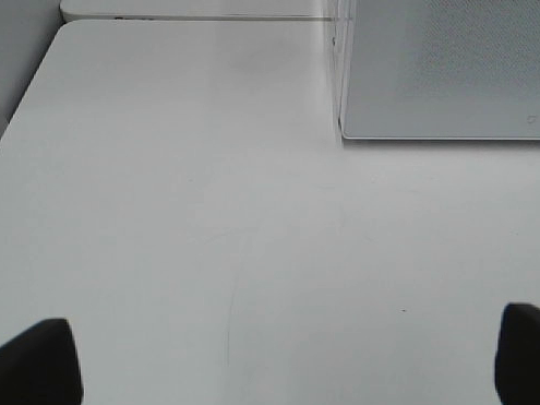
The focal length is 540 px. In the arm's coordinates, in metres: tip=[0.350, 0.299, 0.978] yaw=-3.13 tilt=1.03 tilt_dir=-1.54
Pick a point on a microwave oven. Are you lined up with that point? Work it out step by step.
Microwave oven: pixel (529, 70)
Spot straight below the gripper: below the picture
Offset right in the picture ≈ 0.208 m
Offset up in the picture ≈ 0.357 m
Picture right, in the arm's axes = (cos(yaw), sin(yaw)) = (cos(-3.13), sin(-3.13)) = (-1.000, -0.012)
Picture up, in the arm's axes = (-sin(yaw), cos(yaw)) = (0.012, -1.000)
Move = offset right × picture right + offset up × picture up = 0.208 × (-1.000, -0.012) + 0.357 × (0.012, -1.000) = (-0.204, -0.359) m
Target = tip + move = (0.350, 0.299) + (-0.204, -0.359) = (0.146, -0.060) m
Distance to move = √((-0.204)² + (-0.359)²) = 0.413 m
Lined up (within 0.02 m)? 0.413 ≥ 0.02, so no
